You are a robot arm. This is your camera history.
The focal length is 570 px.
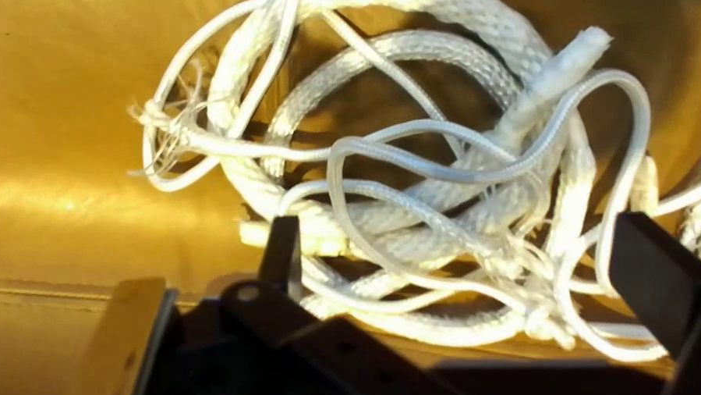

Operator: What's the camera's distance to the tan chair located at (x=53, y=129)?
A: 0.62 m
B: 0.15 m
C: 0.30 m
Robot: C: 0.30 m
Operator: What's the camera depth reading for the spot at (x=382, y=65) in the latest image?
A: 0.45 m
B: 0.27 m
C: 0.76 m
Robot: B: 0.27 m
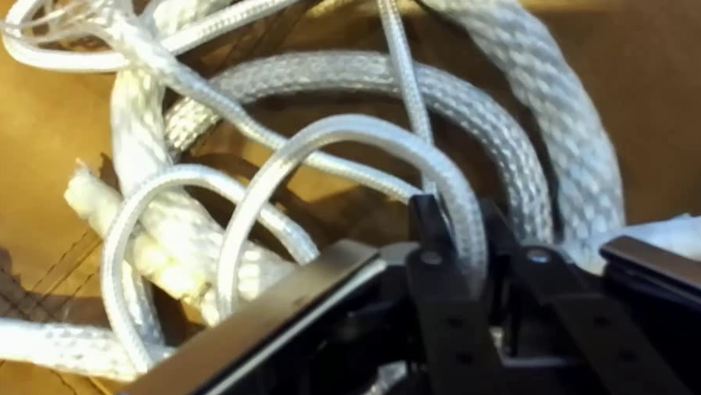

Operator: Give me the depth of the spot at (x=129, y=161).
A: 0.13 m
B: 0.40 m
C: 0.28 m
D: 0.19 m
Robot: D: 0.19 m
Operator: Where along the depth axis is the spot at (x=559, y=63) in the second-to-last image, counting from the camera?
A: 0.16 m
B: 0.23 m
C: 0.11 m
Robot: B: 0.23 m
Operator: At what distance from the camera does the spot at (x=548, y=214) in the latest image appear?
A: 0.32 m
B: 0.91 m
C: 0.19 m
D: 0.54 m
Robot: C: 0.19 m
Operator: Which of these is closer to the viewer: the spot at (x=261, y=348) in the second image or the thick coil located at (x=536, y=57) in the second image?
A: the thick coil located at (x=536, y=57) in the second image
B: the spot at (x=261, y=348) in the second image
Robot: B: the spot at (x=261, y=348) in the second image
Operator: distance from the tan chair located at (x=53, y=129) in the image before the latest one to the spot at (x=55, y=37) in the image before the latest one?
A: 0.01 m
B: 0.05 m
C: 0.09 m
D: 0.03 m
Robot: B: 0.05 m
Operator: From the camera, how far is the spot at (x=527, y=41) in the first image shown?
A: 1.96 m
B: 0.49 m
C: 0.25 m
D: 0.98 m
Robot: C: 0.25 m
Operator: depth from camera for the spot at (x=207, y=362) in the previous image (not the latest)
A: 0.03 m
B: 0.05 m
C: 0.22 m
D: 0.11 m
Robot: D: 0.11 m
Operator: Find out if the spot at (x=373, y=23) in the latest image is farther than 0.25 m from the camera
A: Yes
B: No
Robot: B: No
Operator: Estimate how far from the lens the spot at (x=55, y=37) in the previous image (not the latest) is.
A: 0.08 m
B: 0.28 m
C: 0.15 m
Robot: B: 0.28 m
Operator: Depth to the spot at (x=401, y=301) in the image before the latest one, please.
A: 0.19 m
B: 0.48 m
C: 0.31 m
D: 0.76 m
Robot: C: 0.31 m
